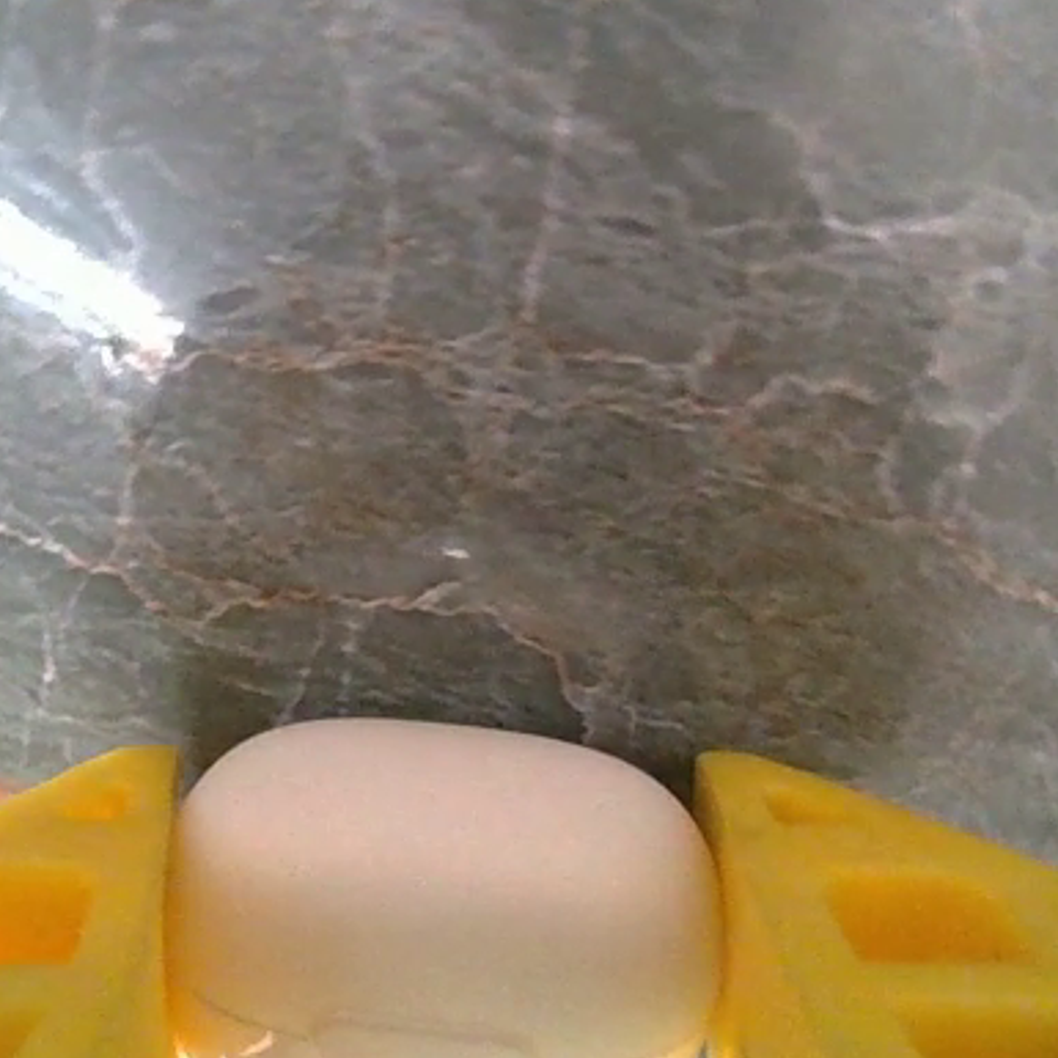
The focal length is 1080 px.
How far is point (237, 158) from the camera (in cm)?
7.2
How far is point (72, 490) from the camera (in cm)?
8.6
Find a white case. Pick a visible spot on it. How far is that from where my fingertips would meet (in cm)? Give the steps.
Where the fingertips would meet: at (463, 810), depth ≈ 9.3 cm
White case: at (443, 869), depth ≈ 7.5 cm
Ahead = object depth - fingertip depth = 7.5 - 9.3 = -1.8 cm
Right of the fingertips ≈ -0.1 cm
Down from the fingertips ≈ -0.3 cm
Distance = sqrt(ahead^2 + right^2 + down^2) = sqrt((-1.8)^2 + (-0.1)^2 + (-0.3)^2) = 1.8 cm
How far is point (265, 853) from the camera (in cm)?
7.6
